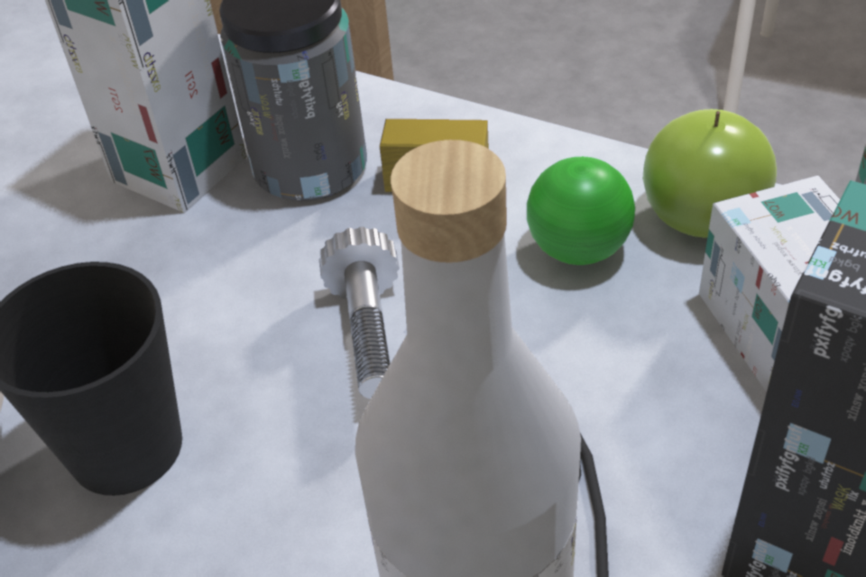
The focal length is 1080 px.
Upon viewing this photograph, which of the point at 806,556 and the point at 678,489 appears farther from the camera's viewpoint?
the point at 678,489

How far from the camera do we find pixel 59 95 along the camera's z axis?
847mm

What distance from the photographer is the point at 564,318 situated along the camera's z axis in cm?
64.8

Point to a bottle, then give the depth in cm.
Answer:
(465, 395), 31.8 cm

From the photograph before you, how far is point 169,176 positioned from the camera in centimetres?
71.7

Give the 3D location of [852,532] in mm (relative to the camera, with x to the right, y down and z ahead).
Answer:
(175, 102, 450)

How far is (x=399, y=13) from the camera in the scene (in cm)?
265.0

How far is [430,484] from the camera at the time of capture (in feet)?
1.089

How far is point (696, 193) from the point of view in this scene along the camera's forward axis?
64.0 centimetres

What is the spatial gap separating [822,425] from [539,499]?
14.1 centimetres

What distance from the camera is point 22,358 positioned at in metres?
0.558

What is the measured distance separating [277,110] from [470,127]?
128mm

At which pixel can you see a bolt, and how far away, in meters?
[361,279], 0.635 meters

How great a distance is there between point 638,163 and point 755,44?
73.77 inches

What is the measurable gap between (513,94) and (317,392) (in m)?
1.849

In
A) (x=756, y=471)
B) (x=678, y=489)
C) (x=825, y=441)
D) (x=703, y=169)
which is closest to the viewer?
(x=825, y=441)

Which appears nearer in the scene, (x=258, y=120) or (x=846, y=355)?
(x=846, y=355)

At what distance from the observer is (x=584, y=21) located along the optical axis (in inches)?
101.22

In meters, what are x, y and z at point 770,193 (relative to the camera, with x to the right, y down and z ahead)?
(0.189, -0.053, 0.604)
